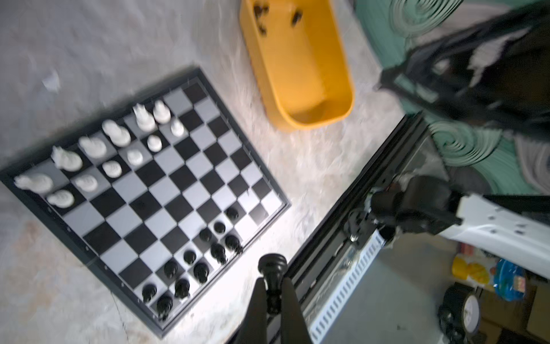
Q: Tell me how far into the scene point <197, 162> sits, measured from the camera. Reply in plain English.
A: Point <197, 162> sits 27.6 cm from the camera.
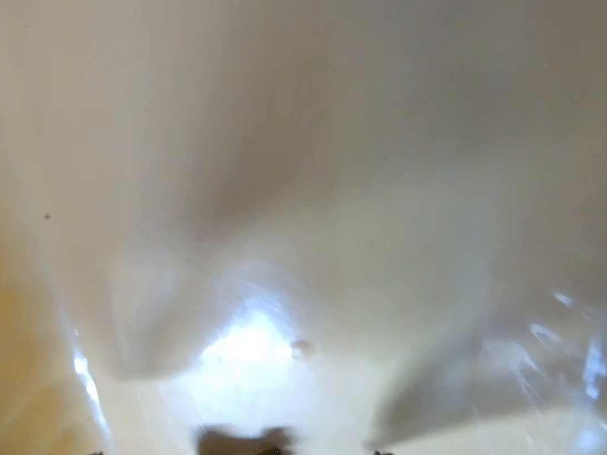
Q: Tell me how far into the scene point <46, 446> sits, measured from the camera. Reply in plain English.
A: Point <46, 446> sits 8.7 cm from the camera.
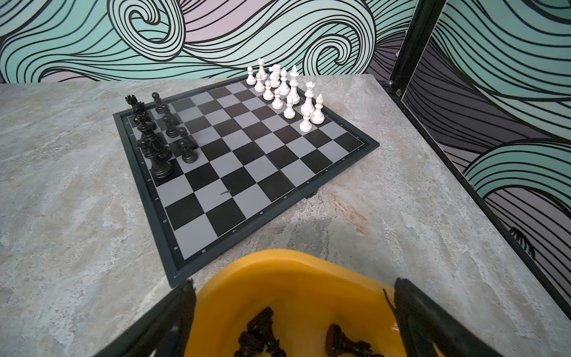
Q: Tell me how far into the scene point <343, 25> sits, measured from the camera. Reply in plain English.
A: Point <343, 25> sits 37.8 cm from the camera.
